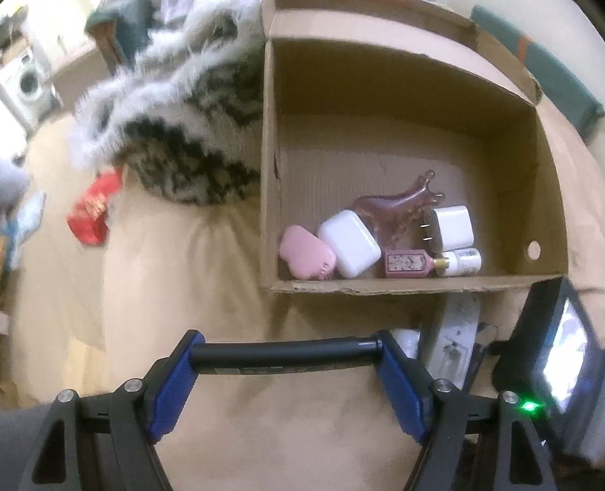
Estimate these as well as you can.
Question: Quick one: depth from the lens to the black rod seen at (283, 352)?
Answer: 9.7 cm.

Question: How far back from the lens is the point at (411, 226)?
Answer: 23.5 cm.

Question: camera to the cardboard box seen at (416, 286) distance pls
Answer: 14.3 cm.

